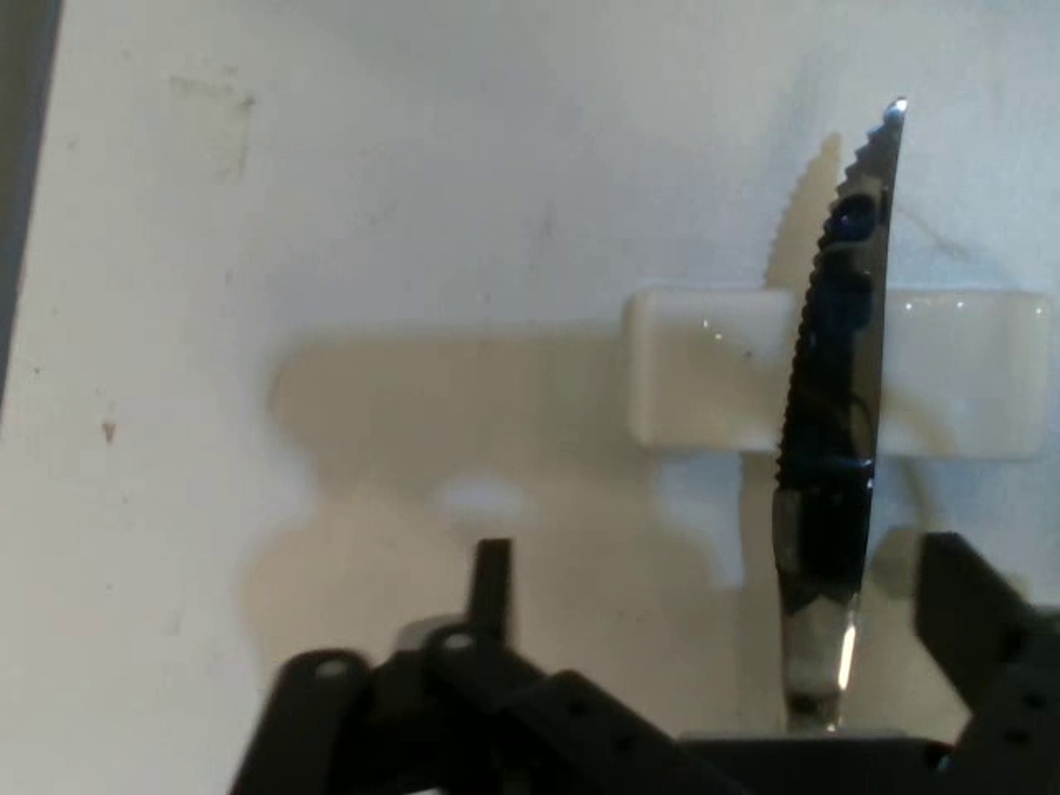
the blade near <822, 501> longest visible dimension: 11 centimetres
